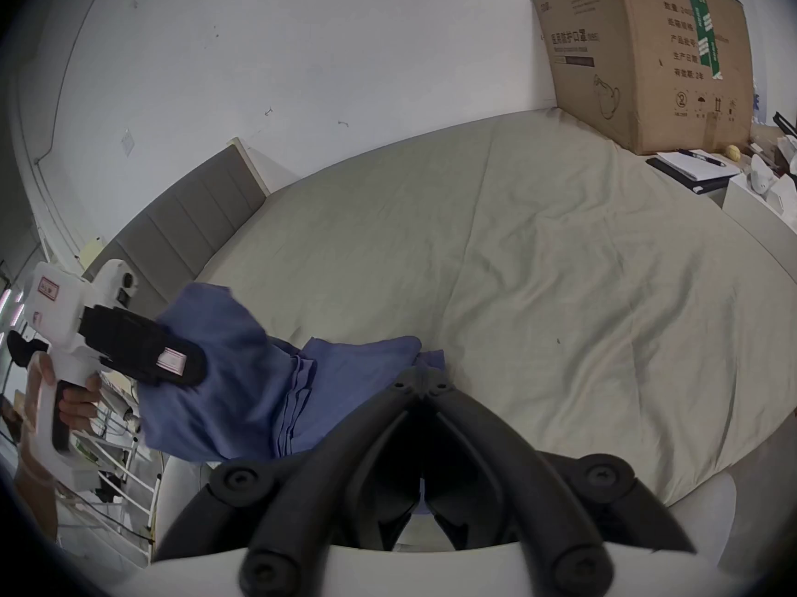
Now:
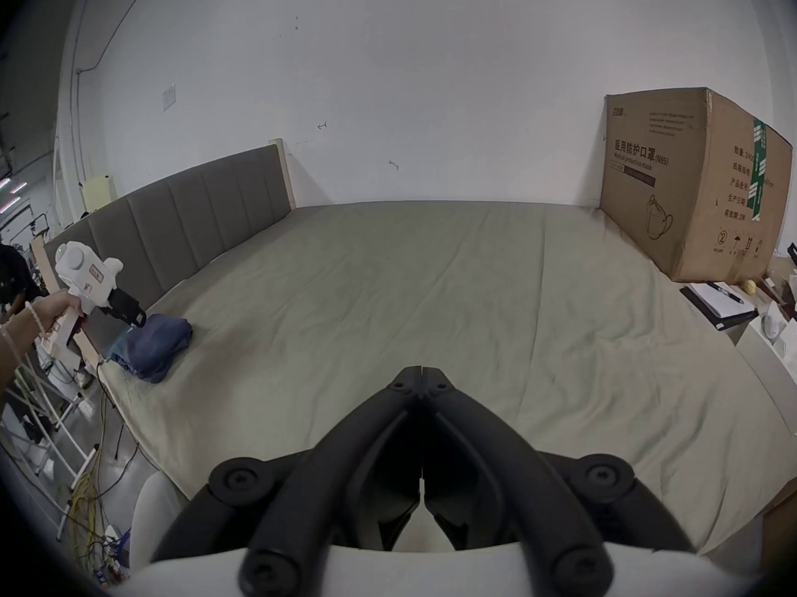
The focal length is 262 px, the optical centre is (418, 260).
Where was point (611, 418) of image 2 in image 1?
[558, 297]
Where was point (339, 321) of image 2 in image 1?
[300, 269]
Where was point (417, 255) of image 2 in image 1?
[368, 195]
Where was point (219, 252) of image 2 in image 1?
[210, 256]
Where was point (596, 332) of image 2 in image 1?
[540, 214]
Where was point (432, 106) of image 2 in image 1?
[359, 58]
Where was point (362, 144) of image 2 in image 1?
[308, 116]
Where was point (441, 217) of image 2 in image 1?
[394, 156]
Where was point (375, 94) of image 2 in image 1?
[305, 66]
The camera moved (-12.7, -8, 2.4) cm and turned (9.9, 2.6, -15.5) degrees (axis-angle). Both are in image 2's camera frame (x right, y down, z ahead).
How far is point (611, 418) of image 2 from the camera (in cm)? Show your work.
In image 1: (558, 297)
Lens distortion: too large to triangulate
Estimated depth ≈ 24.0 cm
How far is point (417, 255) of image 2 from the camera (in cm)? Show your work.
In image 1: (368, 195)
Lens distortion: small
With the camera's turn undone = (368, 195) rotated by (-9.9, -2.6, 15.5) degrees = (370, 228)
Disparity in x = 370 − 417 = -47 px
Pixels from centre = 370 − 418 = -48 px
Depth = (focal length × move right − pixels from centre × move ahead) / disparity = (262 × (-12.7) − (-48) × 2.4) / (-47) = (-3327.4 − (-115.2)) / (-47) = -3212.2 / (-47) = 68.3 cm
